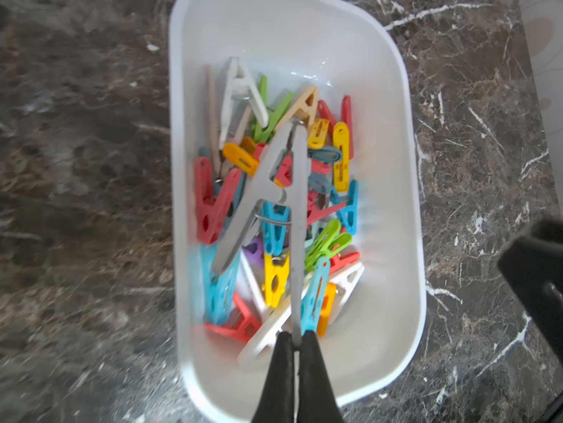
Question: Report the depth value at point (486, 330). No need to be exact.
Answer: 11 inches

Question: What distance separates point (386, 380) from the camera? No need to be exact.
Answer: 6 inches

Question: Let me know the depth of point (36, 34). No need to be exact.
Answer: 6 inches

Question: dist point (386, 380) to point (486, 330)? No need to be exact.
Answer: 9 inches

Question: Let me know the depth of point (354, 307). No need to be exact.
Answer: 9 inches

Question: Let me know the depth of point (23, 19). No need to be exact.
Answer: 6 inches

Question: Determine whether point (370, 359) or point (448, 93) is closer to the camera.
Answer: Point (370, 359)

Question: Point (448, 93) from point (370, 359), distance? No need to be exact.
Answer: 12 inches

